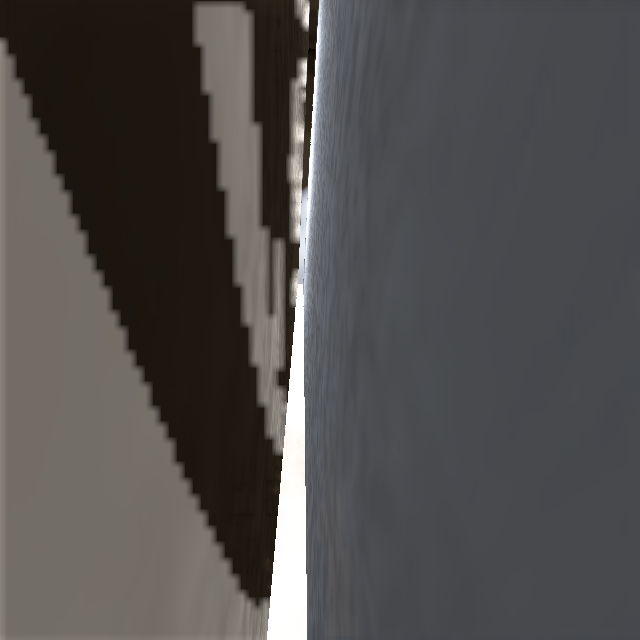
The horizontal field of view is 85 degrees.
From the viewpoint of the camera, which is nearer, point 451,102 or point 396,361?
point 451,102

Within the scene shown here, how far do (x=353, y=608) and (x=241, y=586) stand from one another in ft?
0.271

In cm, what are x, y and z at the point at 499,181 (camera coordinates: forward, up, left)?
(8.4, 3.4, -4.4)

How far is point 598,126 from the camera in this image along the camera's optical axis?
0.056m

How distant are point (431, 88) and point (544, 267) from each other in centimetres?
10.4

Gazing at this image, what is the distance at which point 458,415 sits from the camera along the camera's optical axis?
10.0cm

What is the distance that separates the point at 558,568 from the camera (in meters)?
0.060

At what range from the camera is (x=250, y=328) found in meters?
0.238

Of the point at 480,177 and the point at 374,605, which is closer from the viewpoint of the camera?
the point at 480,177

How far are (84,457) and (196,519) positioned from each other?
8.4 cm

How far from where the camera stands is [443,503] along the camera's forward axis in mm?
107

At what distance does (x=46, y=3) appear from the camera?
0.042 m

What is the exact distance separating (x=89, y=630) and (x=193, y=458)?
5.7 cm

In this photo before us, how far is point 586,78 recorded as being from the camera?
5.9cm

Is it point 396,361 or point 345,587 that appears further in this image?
point 345,587

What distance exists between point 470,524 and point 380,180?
0.190 meters

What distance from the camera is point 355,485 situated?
0.253 metres

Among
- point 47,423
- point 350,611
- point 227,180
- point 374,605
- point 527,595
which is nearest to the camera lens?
point 47,423

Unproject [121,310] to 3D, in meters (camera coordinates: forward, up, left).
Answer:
(0.064, 0.002, 0.037)

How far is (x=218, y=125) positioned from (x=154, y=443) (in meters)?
0.110

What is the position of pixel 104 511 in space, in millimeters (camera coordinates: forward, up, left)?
(61, -34, 38)

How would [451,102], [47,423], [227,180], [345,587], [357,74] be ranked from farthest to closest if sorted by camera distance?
[357,74]
[345,587]
[227,180]
[451,102]
[47,423]

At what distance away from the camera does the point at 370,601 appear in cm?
19.2
